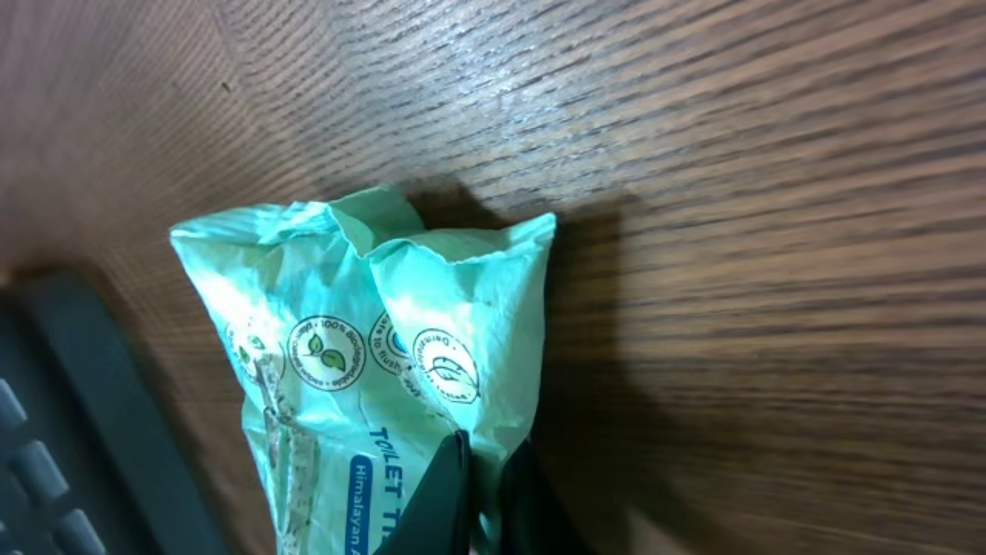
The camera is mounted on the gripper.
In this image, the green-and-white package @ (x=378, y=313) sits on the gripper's left.
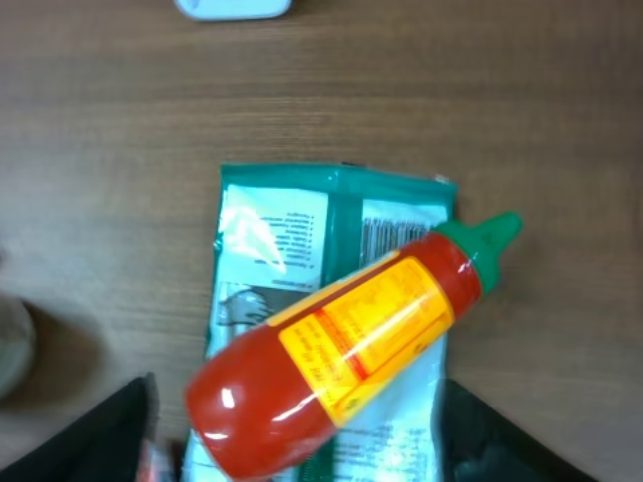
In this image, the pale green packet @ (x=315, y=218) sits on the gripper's right.
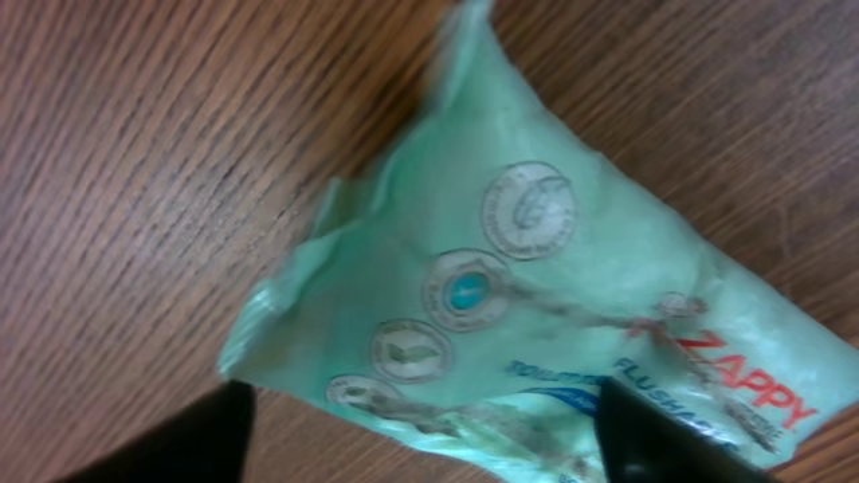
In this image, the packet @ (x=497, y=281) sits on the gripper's right.
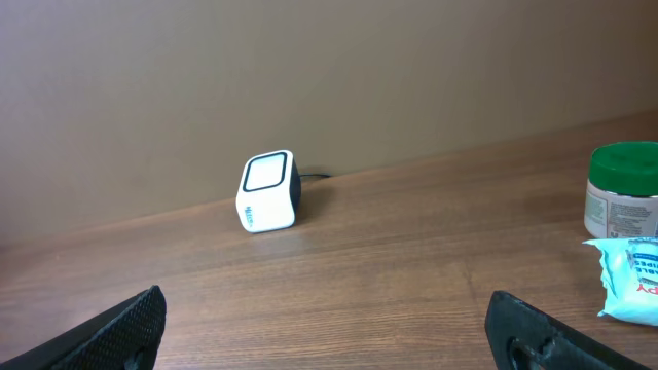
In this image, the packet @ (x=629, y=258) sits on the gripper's right.
